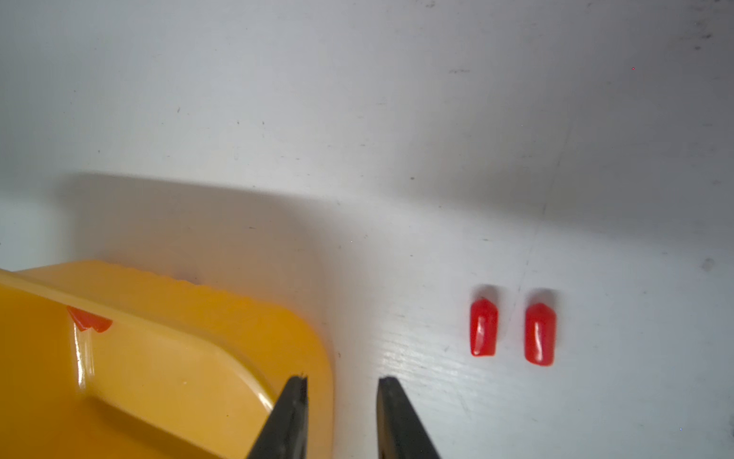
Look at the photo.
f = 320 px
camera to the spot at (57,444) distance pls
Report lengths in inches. Approximately 8.6 in.
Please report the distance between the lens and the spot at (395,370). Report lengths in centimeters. Roughly 17.6 cm.
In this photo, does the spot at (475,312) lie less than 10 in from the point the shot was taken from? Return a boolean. true
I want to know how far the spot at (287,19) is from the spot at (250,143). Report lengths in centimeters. It comes to 6.3 cm.
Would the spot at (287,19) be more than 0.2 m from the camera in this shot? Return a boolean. false
